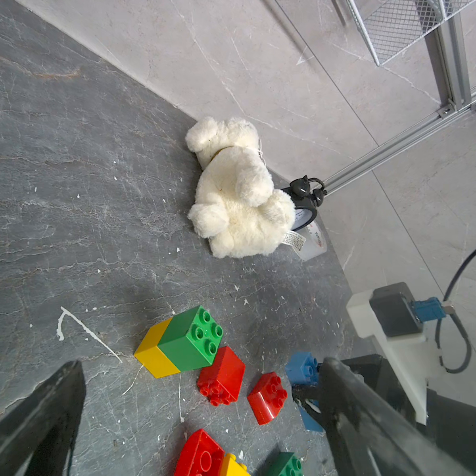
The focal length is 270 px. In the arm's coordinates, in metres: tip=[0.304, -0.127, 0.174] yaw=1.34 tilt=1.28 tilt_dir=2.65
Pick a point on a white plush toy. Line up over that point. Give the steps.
White plush toy: at (242, 214)
Where the gripper would land: (52, 425)
Gap right in the picture ≈ 0.158 m
Gap up in the picture ≈ 0.238 m
Picture right, in the arm's axes = (cos(yaw), sin(yaw)) = (cos(1.34), sin(1.34)) = (0.229, 0.973)
Picture up, in the arm's axes = (-sin(yaw), cos(yaw)) = (-0.973, 0.229)
Move = gap right × picture right + gap up × picture up = 0.158 × (0.229, 0.973) + 0.238 × (-0.973, 0.229) = (-0.195, 0.208) m
Goal = tip + move = (0.304, -0.127) + (-0.195, 0.208) = (0.109, 0.081) m
Length of the move = √((-0.195)² + 0.208²) = 0.285 m
Lined up to begin with (within 0.02 m)? 0.285 ≥ 0.02, so no
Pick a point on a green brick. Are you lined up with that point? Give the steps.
Green brick: at (190, 341)
Where the gripper would land: (52, 425)
Gap right in the picture ≈ 0.062 m
Gap up in the picture ≈ 0.048 m
Picture right, in the arm's axes = (cos(yaw), sin(yaw)) = (cos(1.34), sin(1.34)) = (0.229, 0.973)
Picture up, in the arm's axes = (-sin(yaw), cos(yaw)) = (-0.973, 0.229)
Move = gap right × picture right + gap up × picture up = 0.062 × (0.229, 0.973) + 0.048 × (-0.973, 0.229) = (-0.033, 0.071) m
Goal = tip + move = (0.304, -0.127) + (-0.033, 0.071) = (0.271, -0.056) m
Length of the move = √((-0.033)² + 0.071²) = 0.078 m
Lined up (within 0.02 m)? 0.078 ≥ 0.02, so no
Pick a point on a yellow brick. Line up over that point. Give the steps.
Yellow brick: at (150, 356)
Where the gripper would land: (52, 425)
Gap right in the picture ≈ 0.060 m
Gap up in the picture ≈ 0.050 m
Picture right, in the arm's axes = (cos(yaw), sin(yaw)) = (cos(1.34), sin(1.34)) = (0.229, 0.973)
Picture up, in the arm's axes = (-sin(yaw), cos(yaw)) = (-0.973, 0.229)
Move = gap right × picture right + gap up × picture up = 0.060 × (0.229, 0.973) + 0.050 × (-0.973, 0.229) = (-0.035, 0.070) m
Goal = tip + move = (0.304, -0.127) + (-0.035, 0.070) = (0.269, -0.057) m
Length of the move = √((-0.035)² + 0.070²) = 0.078 m
Lined up to begin with (within 0.02 m)? 0.078 ≥ 0.02, so no
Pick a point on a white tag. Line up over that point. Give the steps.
White tag: at (293, 238)
Where the gripper would land: (52, 425)
Gap right in the picture ≈ 0.238 m
Gap up in the picture ≈ 0.222 m
Picture right, in the arm's axes = (cos(yaw), sin(yaw)) = (cos(1.34), sin(1.34)) = (0.229, 0.973)
Picture up, in the arm's axes = (-sin(yaw), cos(yaw)) = (-0.973, 0.229)
Move = gap right × picture right + gap up × picture up = 0.238 × (0.229, 0.973) + 0.222 × (-0.973, 0.229) = (-0.162, 0.282) m
Goal = tip + move = (0.304, -0.127) + (-0.162, 0.282) = (0.142, 0.155) m
Length of the move = √((-0.162)² + 0.282²) = 0.325 m
Lined up to begin with (within 0.02 m)? 0.325 ≥ 0.02, so no
